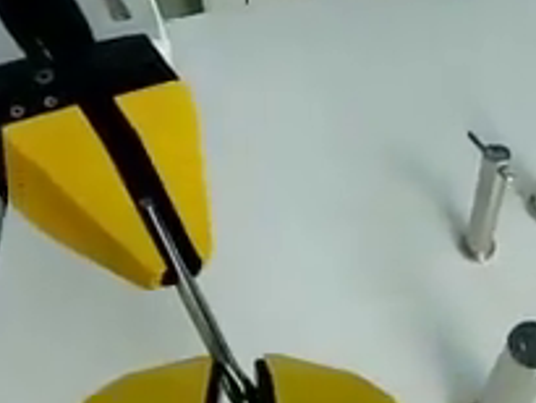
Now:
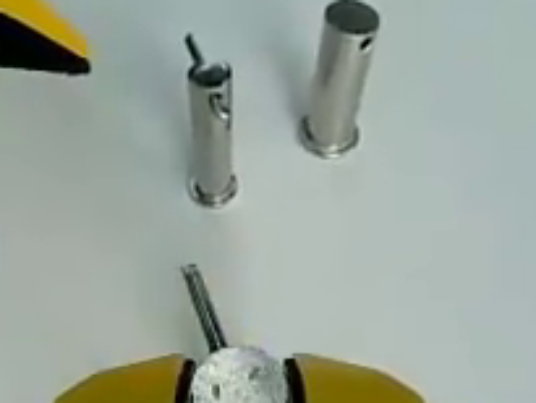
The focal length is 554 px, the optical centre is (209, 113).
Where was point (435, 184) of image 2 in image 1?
out of view
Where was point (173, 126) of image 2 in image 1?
[435, 211]
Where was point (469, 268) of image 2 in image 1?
out of view
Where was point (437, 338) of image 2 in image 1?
out of view
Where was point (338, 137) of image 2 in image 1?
out of view
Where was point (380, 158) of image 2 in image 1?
out of view
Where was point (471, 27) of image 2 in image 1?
out of view
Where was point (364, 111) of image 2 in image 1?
out of view
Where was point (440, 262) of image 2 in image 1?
out of view
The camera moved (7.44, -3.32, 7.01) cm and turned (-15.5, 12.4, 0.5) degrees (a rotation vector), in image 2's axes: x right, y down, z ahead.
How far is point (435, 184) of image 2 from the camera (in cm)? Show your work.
In image 1: out of view, so can't triangulate
Depth: about 21.1 cm
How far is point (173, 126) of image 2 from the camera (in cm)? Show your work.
In image 1: (435, 211)
Lens distortion: too large to triangulate
Depth: about 23.5 cm
